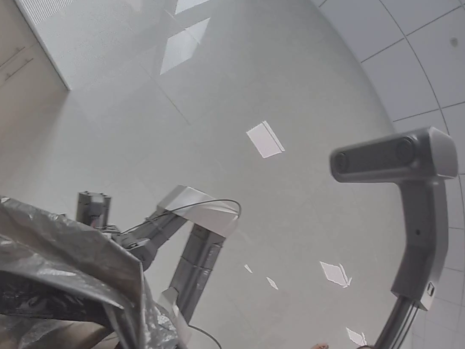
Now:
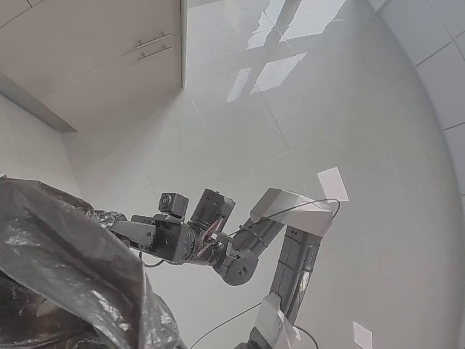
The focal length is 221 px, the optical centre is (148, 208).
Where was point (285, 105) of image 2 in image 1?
[178, 79]
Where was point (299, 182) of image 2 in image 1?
[208, 153]
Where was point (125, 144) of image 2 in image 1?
[26, 163]
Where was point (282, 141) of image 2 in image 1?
[181, 117]
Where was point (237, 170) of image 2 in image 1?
[140, 159]
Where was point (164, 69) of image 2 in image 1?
[39, 79]
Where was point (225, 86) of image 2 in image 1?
[112, 76]
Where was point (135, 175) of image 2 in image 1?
[43, 191]
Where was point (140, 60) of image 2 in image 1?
[9, 79]
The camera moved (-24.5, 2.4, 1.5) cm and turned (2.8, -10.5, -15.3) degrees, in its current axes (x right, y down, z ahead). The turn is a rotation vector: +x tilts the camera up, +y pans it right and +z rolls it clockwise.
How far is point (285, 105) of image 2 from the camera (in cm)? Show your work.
Match in image 1: (178, 79)
Lens distortion: too large to triangulate
Depth ~ 108.7 cm
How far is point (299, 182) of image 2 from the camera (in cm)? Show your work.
Match in image 1: (208, 153)
Lens distortion: too large to triangulate
Depth ~ 107.8 cm
